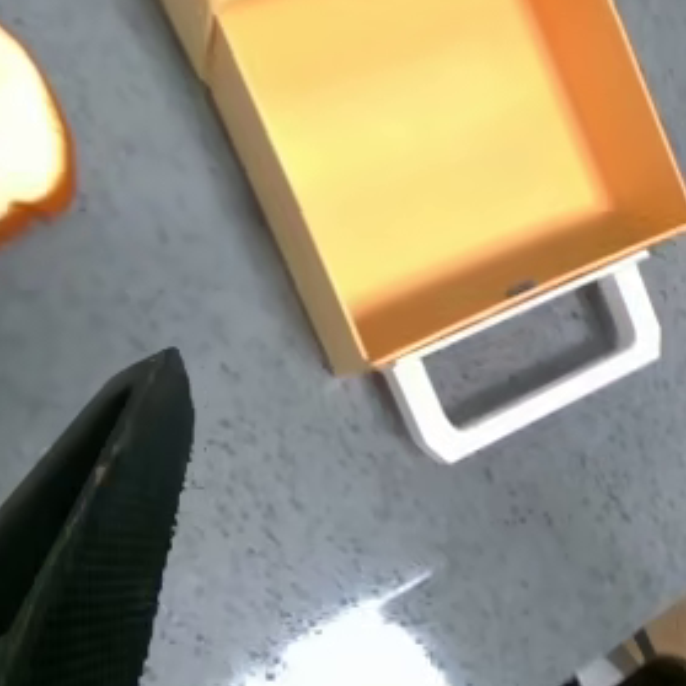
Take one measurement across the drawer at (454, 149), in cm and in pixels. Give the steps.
True size ≈ 20.1 cm
Opposite edges: (274, 233), (638, 65)
Size in the image = √((638 - 274)² + (233 - 65)²) = 401 px
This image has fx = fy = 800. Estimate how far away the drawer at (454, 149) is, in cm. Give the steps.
Depth = focal length · true size / size in the image = 800 · 20.1 / 401 = 40.1 cm
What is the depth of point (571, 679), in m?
0.426
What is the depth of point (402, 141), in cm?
40.8
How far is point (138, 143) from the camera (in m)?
0.368
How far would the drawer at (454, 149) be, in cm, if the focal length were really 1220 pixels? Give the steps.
Depth = focal length · true size / size in the image = 1220 · 20.1 / 401 = 61.2 cm
